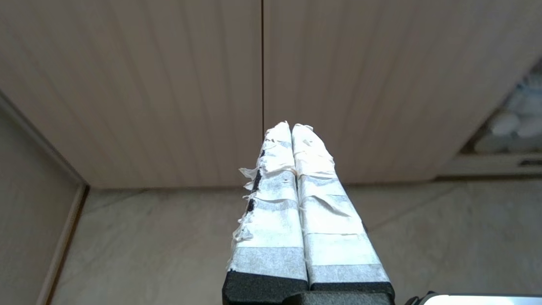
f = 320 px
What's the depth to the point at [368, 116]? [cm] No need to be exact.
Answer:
Approximately 59 centimeters.
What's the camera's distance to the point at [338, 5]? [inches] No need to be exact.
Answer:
16 inches or so.
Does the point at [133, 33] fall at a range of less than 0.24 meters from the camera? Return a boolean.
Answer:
False
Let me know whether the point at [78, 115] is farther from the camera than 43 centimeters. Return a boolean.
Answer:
True
